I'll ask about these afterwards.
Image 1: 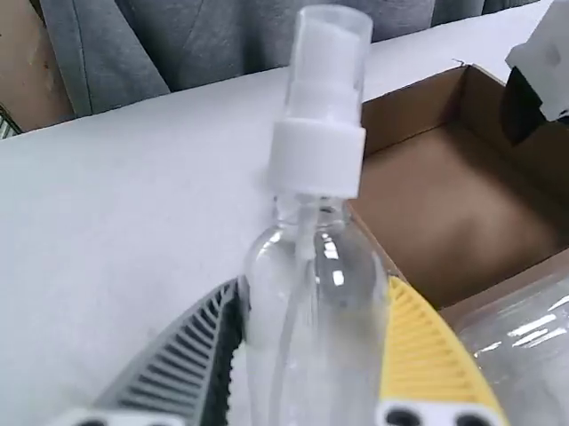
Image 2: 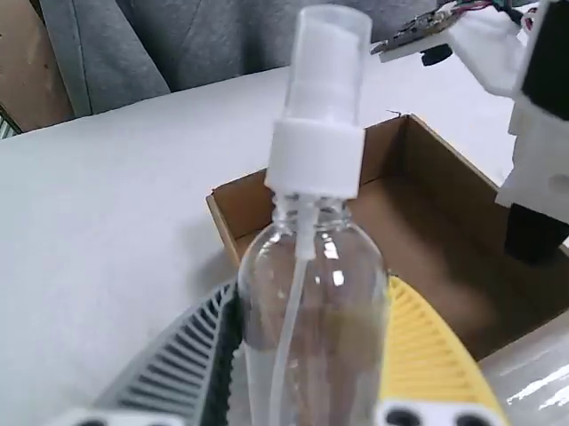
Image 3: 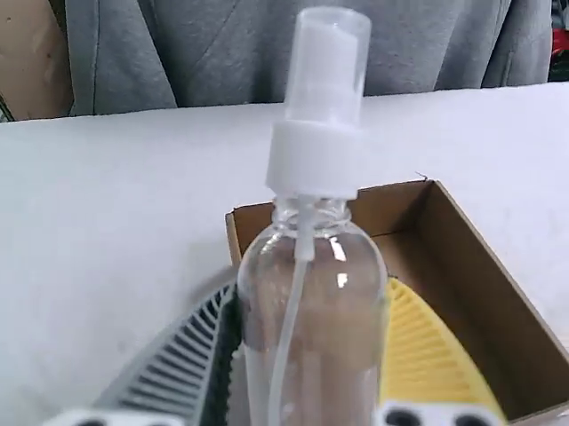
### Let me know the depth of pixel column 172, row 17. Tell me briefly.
Its depth is about 369 mm.

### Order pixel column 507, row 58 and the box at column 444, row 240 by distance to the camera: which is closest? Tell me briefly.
That's the box at column 444, row 240.

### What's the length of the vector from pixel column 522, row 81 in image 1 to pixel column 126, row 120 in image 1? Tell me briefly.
Straight line: 333 mm.

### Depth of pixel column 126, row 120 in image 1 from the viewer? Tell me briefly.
Depth: 397 mm.

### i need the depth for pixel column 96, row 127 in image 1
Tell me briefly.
Pixel column 96, row 127 in image 1 sits about 395 mm away.

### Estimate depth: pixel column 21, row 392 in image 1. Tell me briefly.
Looks like 243 mm.

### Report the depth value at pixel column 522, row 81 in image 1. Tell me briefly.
205 mm.

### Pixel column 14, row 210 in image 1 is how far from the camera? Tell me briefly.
It's about 335 mm away.

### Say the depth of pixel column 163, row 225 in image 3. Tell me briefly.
Maybe 311 mm.

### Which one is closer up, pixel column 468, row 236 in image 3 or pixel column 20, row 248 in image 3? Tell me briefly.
The nearer one is pixel column 468, row 236 in image 3.

